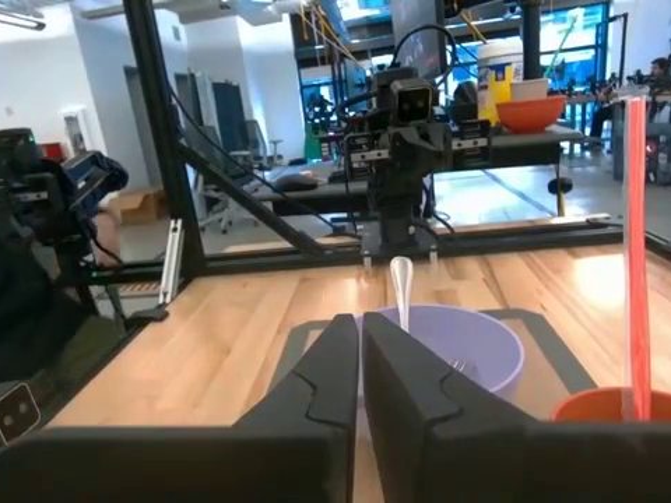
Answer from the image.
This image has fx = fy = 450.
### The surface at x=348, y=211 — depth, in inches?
about 45.5 in

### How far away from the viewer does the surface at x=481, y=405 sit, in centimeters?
about 6.4 cm

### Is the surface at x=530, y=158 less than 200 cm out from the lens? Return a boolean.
true

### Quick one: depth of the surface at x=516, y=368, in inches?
about 12.1 in

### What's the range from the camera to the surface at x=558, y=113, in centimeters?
about 106.2 cm

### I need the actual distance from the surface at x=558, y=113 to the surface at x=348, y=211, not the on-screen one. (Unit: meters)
about 0.536 m

